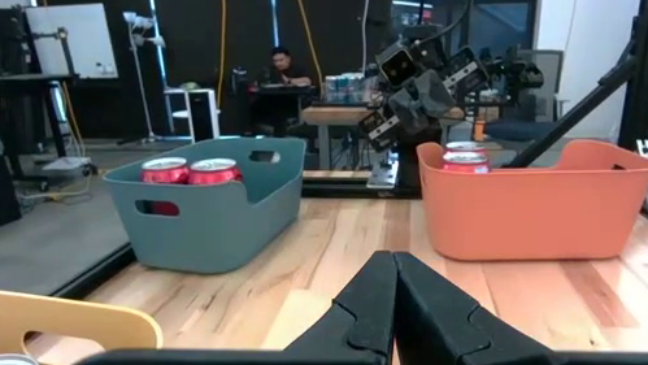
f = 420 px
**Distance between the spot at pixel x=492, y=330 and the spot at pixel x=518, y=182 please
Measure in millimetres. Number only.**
453

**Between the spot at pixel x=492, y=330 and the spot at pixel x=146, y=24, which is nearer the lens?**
spot at pixel x=492, y=330

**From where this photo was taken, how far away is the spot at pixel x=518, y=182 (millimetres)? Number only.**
470

